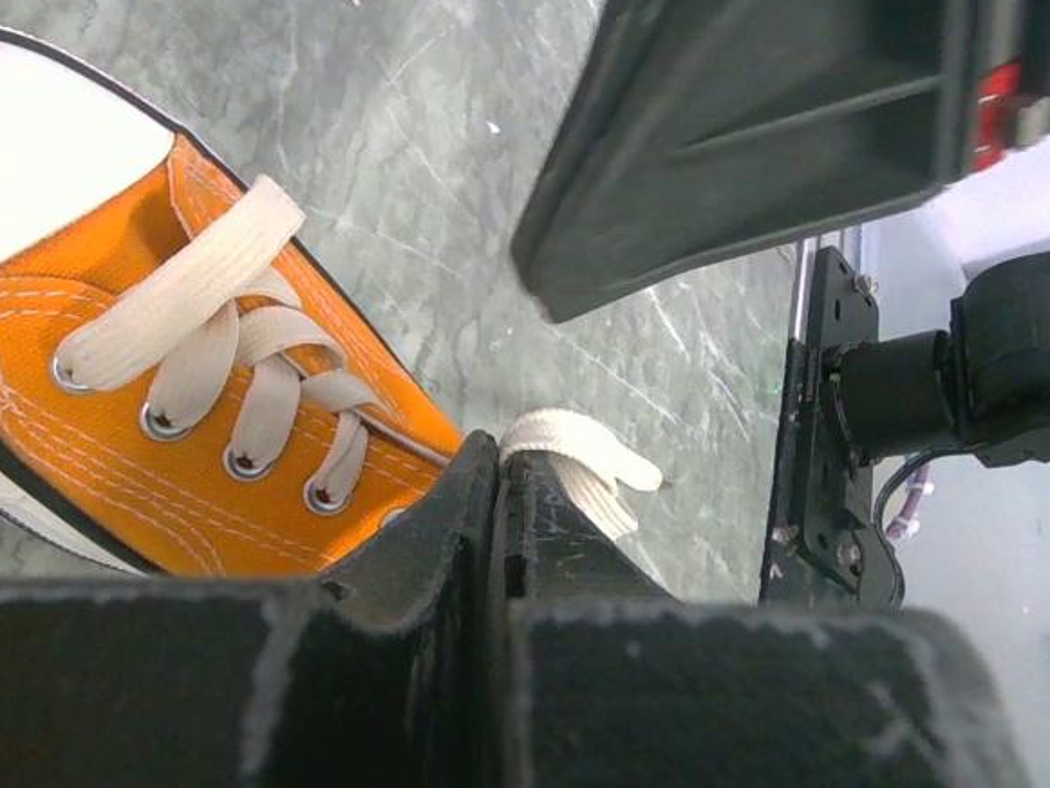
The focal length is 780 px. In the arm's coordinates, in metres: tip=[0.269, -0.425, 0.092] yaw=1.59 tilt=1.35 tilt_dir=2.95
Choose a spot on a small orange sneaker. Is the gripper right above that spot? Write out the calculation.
Small orange sneaker: pixel (62, 304)
Spot straight below the gripper: (510, 450)
Gap right in the picture ≈ -0.073 m
Gap up in the picture ≈ 0.018 m
Picture right, in the arm's axes = (cos(yaw), sin(yaw)) = (cos(1.59), sin(1.59)) = (-0.019, 1.000)
Picture up, in the arm's axes = (-sin(yaw), cos(yaw)) = (-1.000, -0.019)
Move = gap right * picture right + gap up * picture up = -0.073 * (-0.019, 1.000) + 0.018 * (-1.000, -0.019) = (-0.017, -0.073) m
Goal = tip + move = (0.269, -0.425) + (-0.017, -0.073) = (0.252, -0.498) m
Length of the move = sqrt((-0.017)^2 + (-0.073)^2) = 0.075 m
Lined up (within 0.02 m)? 0.075 >= 0.02, so no
